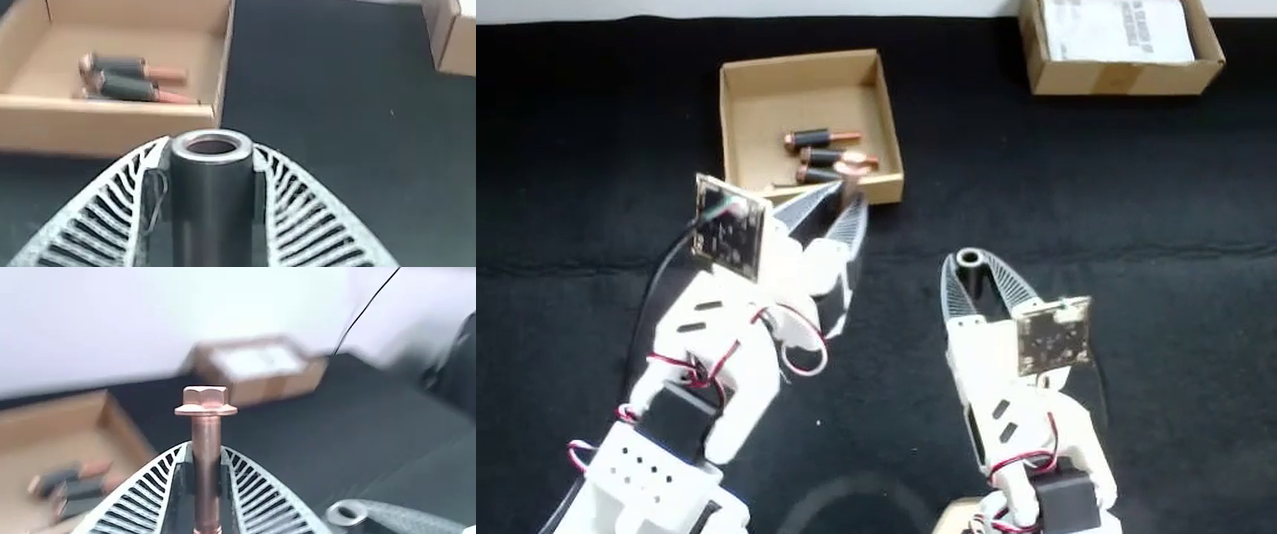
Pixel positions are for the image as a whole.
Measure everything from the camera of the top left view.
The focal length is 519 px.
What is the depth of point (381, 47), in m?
0.429
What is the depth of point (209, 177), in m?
0.116
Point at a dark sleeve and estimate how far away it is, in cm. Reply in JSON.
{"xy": [211, 215], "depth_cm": 11.9}
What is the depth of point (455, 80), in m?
0.391
